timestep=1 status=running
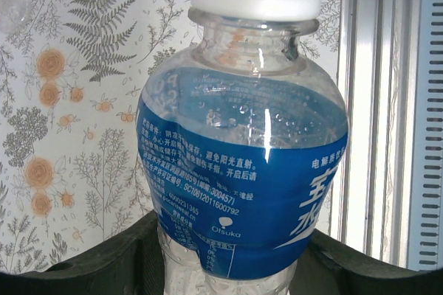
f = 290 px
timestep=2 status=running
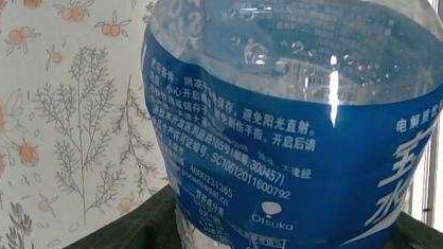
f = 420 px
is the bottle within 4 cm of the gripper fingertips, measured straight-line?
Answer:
No.
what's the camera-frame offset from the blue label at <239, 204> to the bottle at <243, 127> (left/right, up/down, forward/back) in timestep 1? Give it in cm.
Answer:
0.1 cm right / 1.8 cm up / 0.4 cm back.
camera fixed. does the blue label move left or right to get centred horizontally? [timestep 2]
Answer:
Left.
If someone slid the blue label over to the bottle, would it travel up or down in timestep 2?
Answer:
Up.
